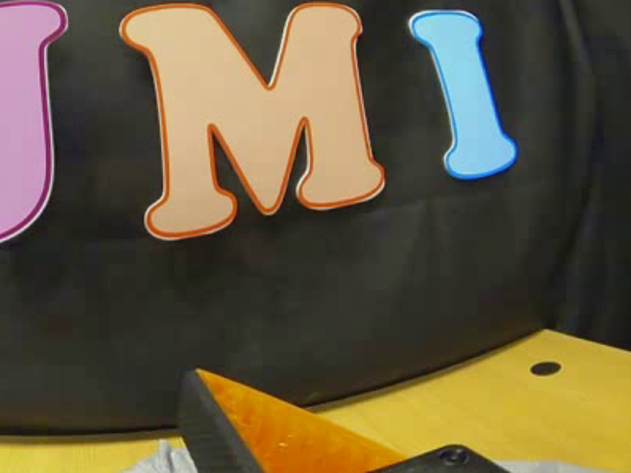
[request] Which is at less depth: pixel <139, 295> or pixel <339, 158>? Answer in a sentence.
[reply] When pixel <139, 295> and pixel <339, 158> are compared by distance to the camera, the closer is pixel <139, 295>.
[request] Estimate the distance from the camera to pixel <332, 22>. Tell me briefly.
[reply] Along the camera's viewing axis, pixel <332, 22> is 65.8 centimetres out.
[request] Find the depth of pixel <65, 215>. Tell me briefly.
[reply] The z-distance from the camera to pixel <65, 215> is 51.3 centimetres.
